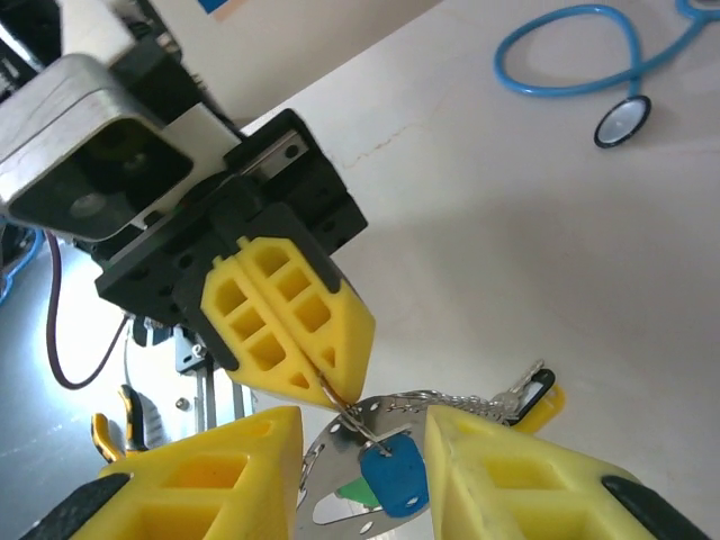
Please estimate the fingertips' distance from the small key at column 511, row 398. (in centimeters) roughly 21.8 centimeters
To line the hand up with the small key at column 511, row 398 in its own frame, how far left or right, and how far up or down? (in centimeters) 9.6 centimeters to the right / 12.9 centimeters down
